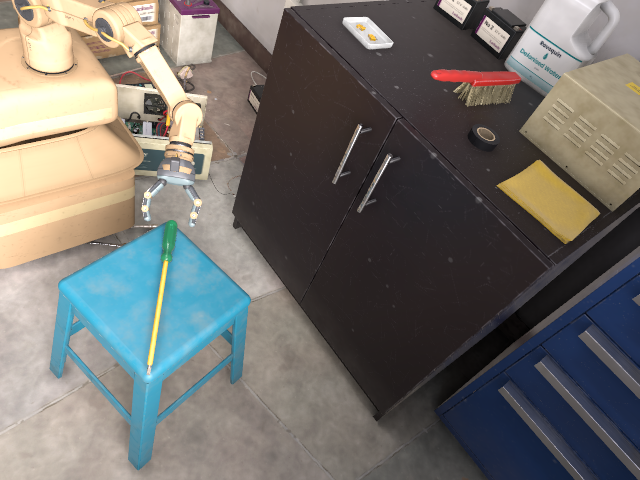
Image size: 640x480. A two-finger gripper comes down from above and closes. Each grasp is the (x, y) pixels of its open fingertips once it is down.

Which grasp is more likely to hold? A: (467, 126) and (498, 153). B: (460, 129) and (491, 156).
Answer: A

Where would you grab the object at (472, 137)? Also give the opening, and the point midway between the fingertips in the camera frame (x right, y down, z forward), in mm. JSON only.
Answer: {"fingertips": [[464, 129], [499, 151]], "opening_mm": 83, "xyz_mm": [333, -205, 1003]}

